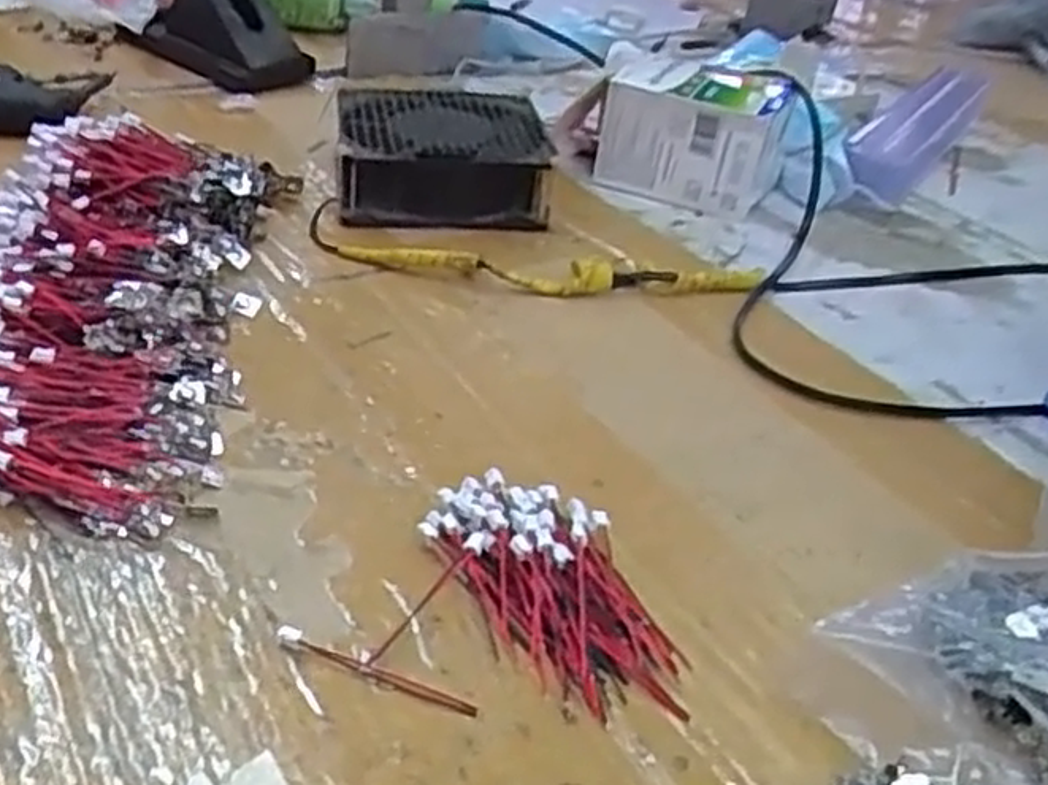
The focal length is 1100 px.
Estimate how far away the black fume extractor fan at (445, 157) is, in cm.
63.3
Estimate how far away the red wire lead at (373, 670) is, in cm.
32.6
